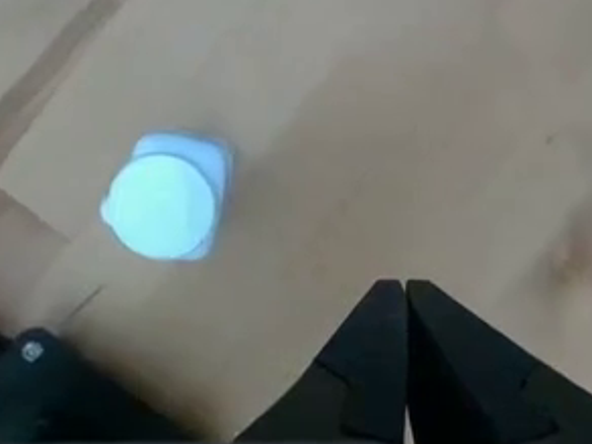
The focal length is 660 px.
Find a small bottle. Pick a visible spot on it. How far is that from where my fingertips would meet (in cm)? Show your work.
Where the fingertips would meet: pixel (398, 316), depth ≈ 11.0 cm
Small bottle: pixel (163, 205), depth ≈ 24.1 cm
Forward = object depth - fingertip depth = 24.1 - 11.0 = 13.1 cm
Right of the fingertips ≈ -7.4 cm
Down from the fingertips ≈ -1.7 cm
Straight-line distance = sqrt(forward^2 + right^2 + down^2) = sqrt(13.1^2 + (-7.4)^2 + (-1.7)^2) = 15.1 cm
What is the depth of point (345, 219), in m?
0.33
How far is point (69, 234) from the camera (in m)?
0.32
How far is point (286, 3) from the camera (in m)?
0.32
